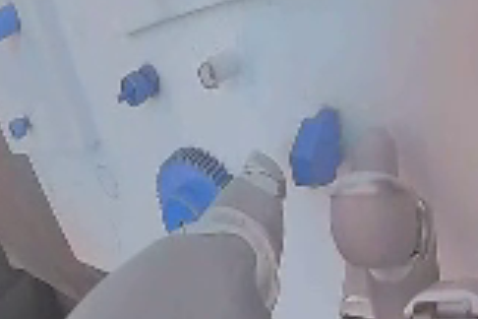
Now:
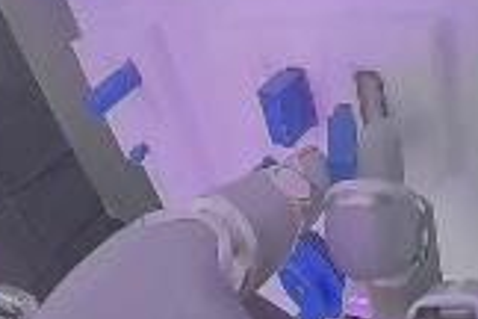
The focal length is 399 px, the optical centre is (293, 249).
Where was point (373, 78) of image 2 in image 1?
out of view
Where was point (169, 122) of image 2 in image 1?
[50, 76]
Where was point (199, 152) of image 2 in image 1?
[77, 98]
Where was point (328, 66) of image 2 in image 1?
out of view
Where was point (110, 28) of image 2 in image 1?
out of view
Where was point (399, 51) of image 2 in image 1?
out of view
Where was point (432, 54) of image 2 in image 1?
out of view
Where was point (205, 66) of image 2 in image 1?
out of view
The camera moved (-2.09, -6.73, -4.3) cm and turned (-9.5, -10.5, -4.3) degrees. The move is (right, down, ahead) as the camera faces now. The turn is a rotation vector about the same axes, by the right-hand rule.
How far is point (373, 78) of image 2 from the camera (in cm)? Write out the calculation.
Match in image 1: out of view, so can't triangulate
Depth ≈ 13.2 cm
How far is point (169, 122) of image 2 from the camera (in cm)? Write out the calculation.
Match in image 1: (50, 76)
Lens distortion: too large to triangulate
Depth ≈ 26.0 cm
